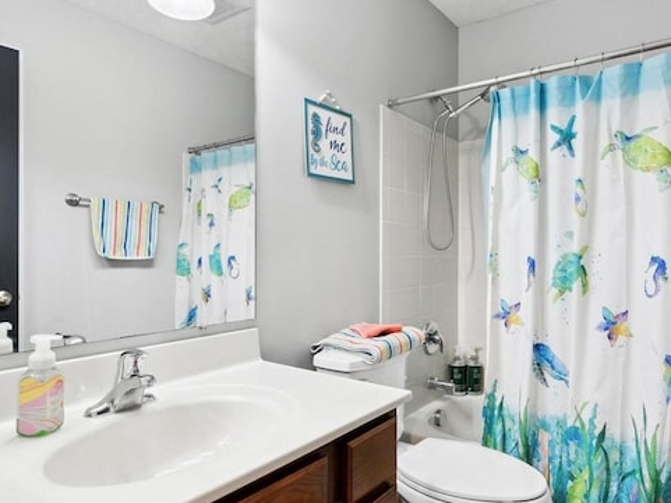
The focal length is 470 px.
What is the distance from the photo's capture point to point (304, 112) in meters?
1.54

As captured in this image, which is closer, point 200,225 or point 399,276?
point 200,225

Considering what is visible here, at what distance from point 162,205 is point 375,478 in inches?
30.8

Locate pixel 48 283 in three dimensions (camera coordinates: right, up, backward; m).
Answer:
(-0.57, -0.06, -0.96)

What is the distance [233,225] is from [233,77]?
0.42 meters

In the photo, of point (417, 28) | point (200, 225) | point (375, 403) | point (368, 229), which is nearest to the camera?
point (375, 403)

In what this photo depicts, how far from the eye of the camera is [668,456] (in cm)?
151

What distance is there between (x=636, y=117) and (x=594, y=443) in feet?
3.80

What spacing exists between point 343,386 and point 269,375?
0.22 m

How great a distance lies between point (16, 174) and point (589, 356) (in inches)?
69.5

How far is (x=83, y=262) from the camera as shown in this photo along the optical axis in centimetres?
101

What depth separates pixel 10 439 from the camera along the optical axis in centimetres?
81

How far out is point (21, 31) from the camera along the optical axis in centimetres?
92

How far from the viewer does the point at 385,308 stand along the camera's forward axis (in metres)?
1.91

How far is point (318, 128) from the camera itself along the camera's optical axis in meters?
1.58

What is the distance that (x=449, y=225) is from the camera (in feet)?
7.93

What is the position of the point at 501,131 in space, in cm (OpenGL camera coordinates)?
(66, 48, -183)

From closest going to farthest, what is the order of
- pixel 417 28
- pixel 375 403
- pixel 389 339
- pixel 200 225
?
1. pixel 375 403
2. pixel 200 225
3. pixel 389 339
4. pixel 417 28

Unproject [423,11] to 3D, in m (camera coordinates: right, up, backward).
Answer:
(0.43, 1.16, -2.24)

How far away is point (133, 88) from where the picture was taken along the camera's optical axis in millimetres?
1097

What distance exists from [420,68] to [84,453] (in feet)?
6.64

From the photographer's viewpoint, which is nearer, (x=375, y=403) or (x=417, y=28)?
(x=375, y=403)

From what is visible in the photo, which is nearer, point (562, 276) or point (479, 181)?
point (562, 276)
